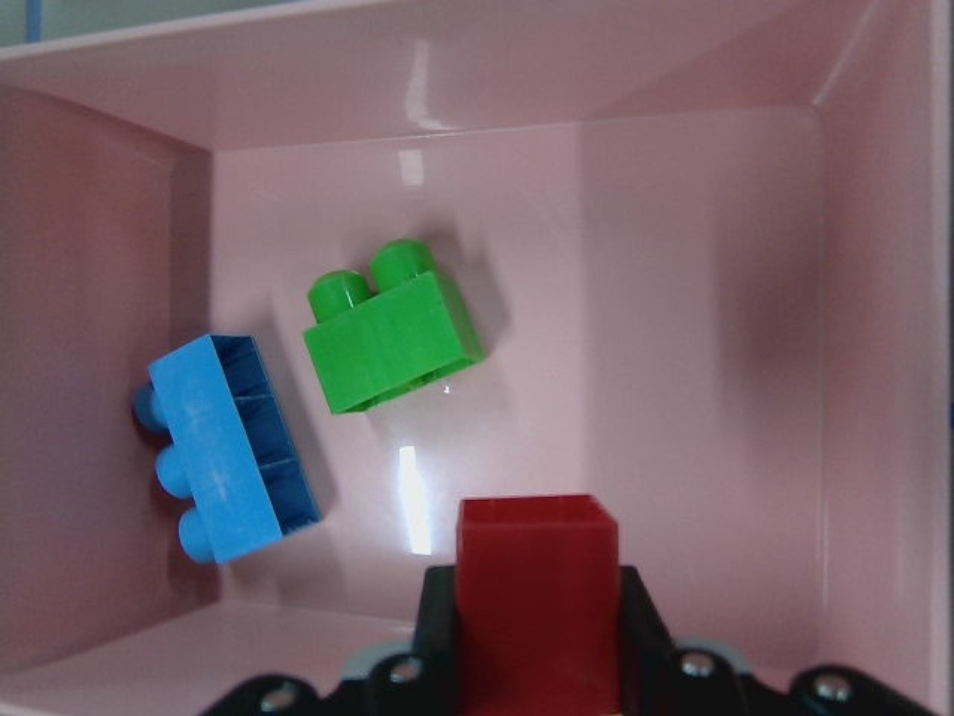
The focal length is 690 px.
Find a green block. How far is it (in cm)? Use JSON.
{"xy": [395, 339], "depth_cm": 28.2}
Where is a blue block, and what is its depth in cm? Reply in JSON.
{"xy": [230, 458], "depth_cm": 30.3}
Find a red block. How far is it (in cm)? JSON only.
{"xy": [538, 558], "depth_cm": 13.5}
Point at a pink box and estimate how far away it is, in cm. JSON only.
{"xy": [680, 202], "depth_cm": 28.4}
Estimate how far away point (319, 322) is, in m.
0.300
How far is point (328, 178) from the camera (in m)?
0.327
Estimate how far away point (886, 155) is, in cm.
20.5
